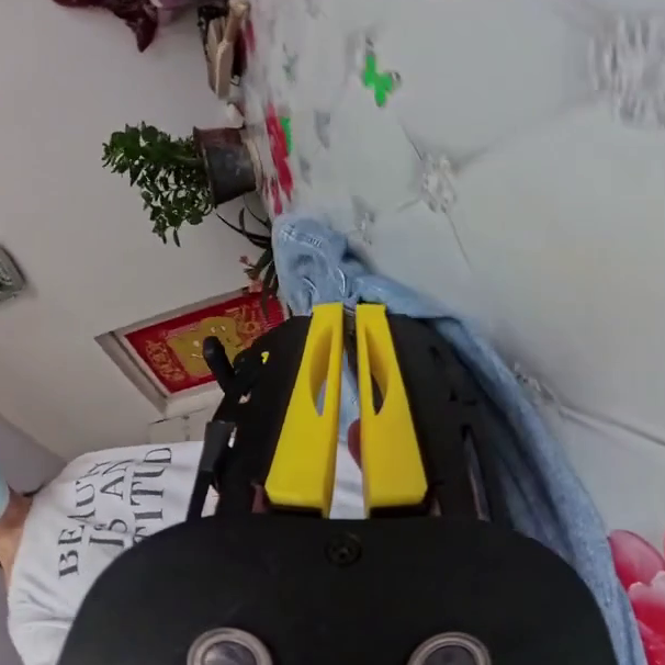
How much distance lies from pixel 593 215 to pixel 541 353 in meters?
0.068

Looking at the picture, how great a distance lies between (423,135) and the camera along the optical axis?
0.503 ft

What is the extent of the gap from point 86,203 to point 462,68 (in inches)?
64.88

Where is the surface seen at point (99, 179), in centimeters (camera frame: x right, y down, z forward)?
(-105.7, -67.1, 105.7)

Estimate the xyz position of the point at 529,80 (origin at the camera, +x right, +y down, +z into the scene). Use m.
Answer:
(0.075, -0.093, 0.078)

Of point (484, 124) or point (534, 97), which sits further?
point (484, 124)

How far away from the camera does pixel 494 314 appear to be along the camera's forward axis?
15.2 centimetres

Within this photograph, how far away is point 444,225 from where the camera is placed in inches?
6.61

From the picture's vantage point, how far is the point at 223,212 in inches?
50.71

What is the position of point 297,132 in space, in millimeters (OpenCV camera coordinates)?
(-51, -287, 389)

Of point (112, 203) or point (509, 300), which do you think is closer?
point (509, 300)

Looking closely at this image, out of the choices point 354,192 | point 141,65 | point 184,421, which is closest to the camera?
point 354,192

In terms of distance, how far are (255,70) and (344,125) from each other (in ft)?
1.677

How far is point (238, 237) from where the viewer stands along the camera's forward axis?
151.8 cm

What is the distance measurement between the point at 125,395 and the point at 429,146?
2626mm

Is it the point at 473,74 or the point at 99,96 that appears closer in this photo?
the point at 473,74

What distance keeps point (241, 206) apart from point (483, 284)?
1.318 metres

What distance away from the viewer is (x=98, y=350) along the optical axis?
172.0 cm

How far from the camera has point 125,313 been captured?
161.7 centimetres

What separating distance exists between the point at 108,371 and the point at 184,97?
1826mm

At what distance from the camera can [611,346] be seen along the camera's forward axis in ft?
0.289

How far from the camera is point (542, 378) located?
0.422 feet

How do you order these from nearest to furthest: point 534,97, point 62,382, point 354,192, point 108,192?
point 534,97
point 354,192
point 108,192
point 62,382
